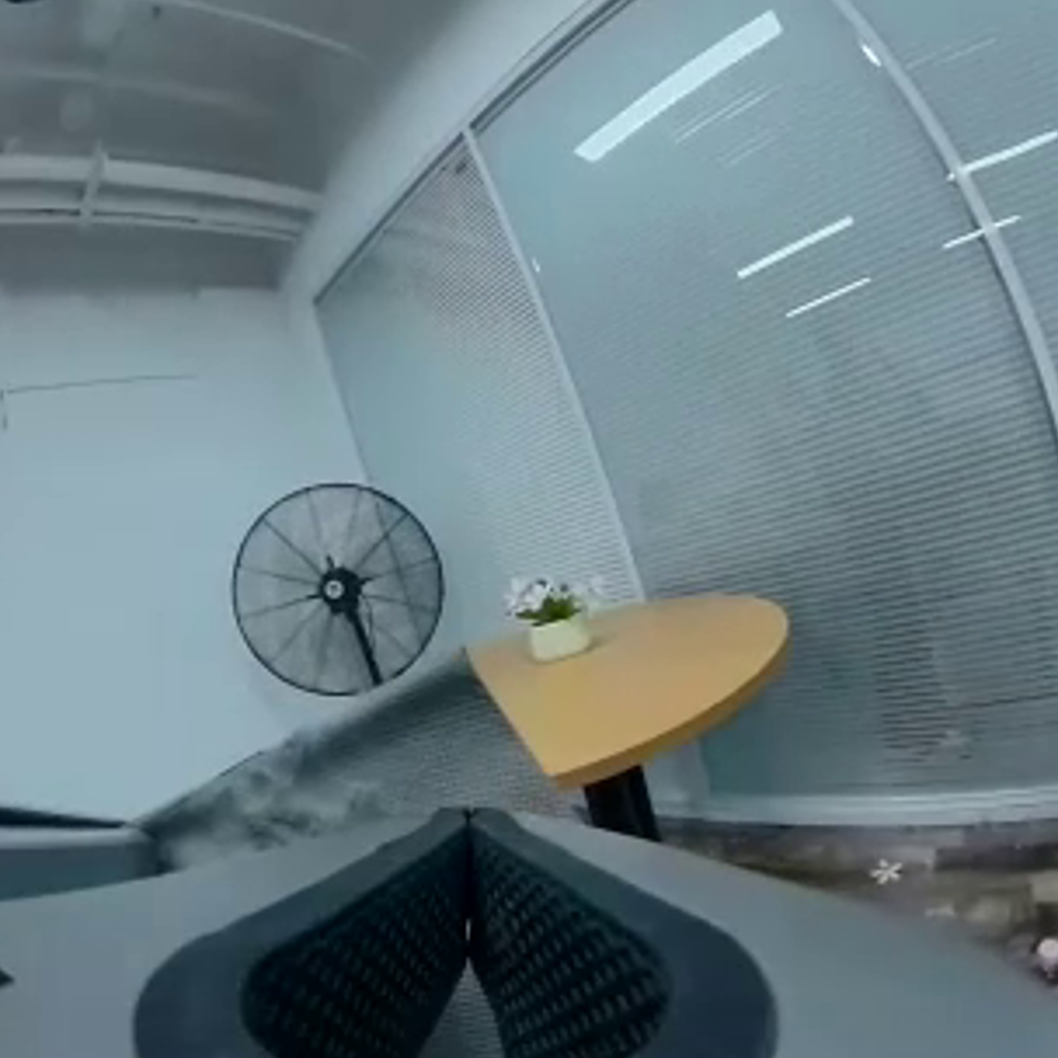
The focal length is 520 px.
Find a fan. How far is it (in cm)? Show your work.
Position in the image: (339, 579)
Edge pixels: (234, 589), (443, 589)
Apparent size = 443 - 234 = 209 px
Actual size ≈ 77.2 cm
Depth = focal length * actual size / apparent size = 520 * 77.2 / 209 = 192.1 cm
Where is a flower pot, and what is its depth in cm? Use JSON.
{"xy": [565, 638], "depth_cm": 105.9}
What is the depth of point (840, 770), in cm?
116.9
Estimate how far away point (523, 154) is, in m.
1.402
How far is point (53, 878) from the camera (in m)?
0.140
